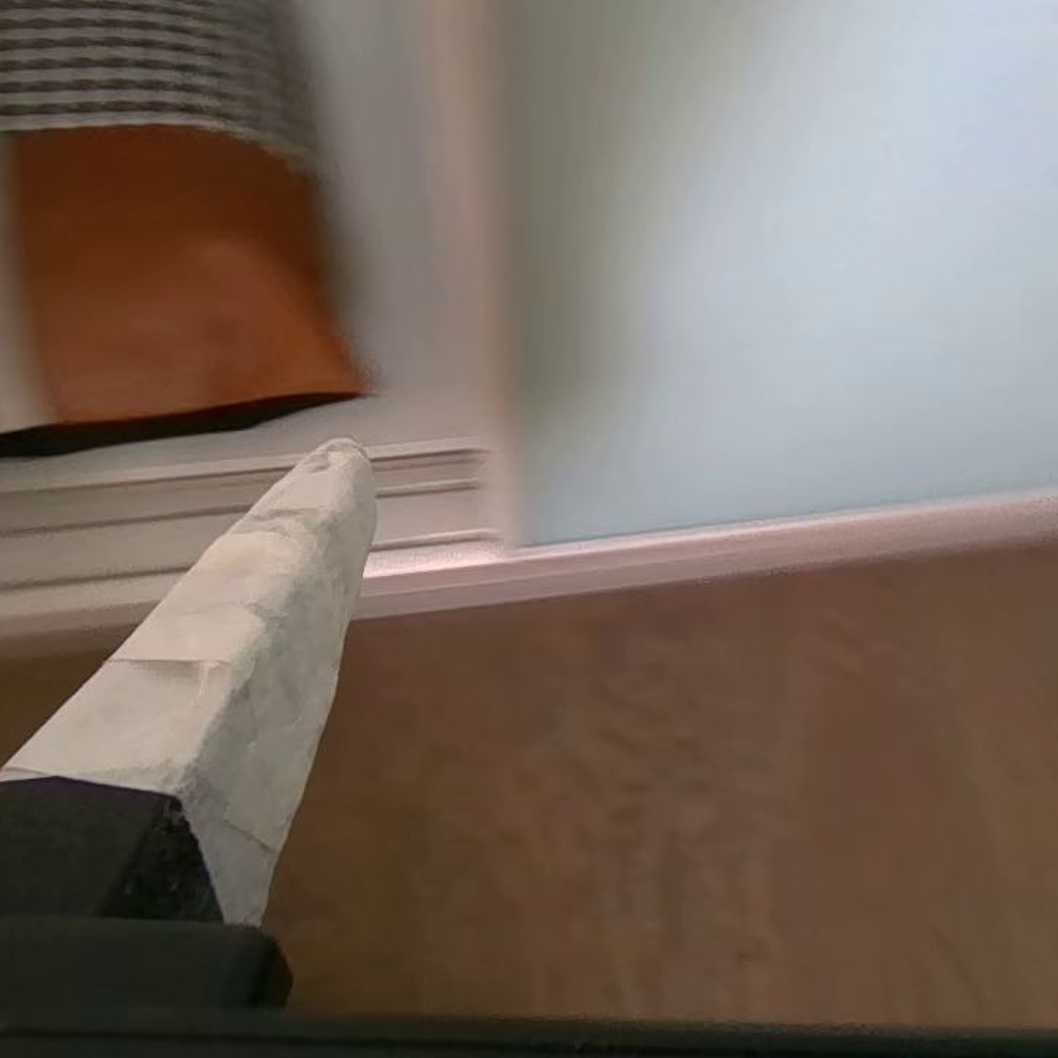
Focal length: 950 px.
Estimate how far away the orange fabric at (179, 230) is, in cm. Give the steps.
Real span: about 18.3 cm
Edges: (169, 128), (199, 409)
Span in the image = sqrt((199 - 169)^2 + (409 - 128)^2) = 283 px
Depth = focal length * real span / span in the image = 950 * 18.3 / 283 = 61.4 cm
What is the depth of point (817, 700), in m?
0.751
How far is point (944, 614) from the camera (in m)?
0.797
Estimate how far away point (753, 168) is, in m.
0.314
